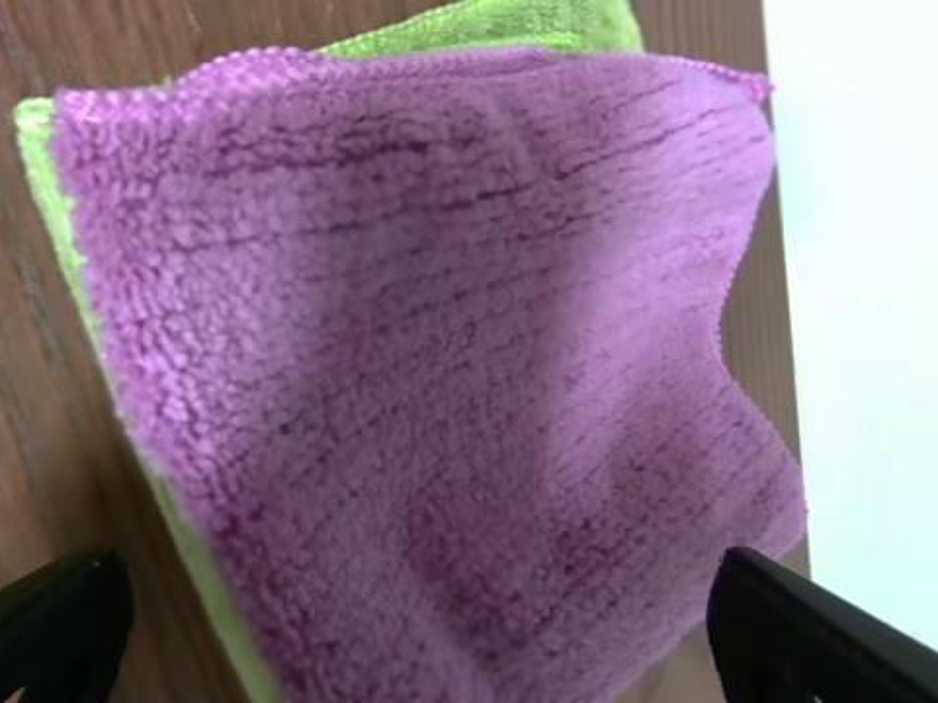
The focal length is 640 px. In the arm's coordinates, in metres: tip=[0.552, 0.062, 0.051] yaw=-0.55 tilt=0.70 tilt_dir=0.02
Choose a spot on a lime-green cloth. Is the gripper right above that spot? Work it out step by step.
Lime-green cloth: pixel (610, 28)
Spot straight below the gripper: (261, 481)
Error right in the image ≈ 0.085 m
Error up in the image ≈ 0.110 m
Image right, in the arm's axes = (cos(yaw), sin(yaw)) = (cos(-0.55), sin(-0.55)) = (0.853, -0.523)
Image up, in the arm's axes = (-sin(yaw), cos(yaw)) = (0.523, 0.853)
Move = error right × image right + error up × image up = 0.085 × (0.853, -0.523) + 0.110 × (0.523, 0.853) = (0.130, 0.049) m
Target = tip + move = (0.552, 0.062) + (0.130, 0.049) = (0.682, 0.111) m
Length of the move = √(0.130² + 0.049²) = 0.139 m
Lined up (within 0.02 m)? 0.139 ≥ 0.02, so no
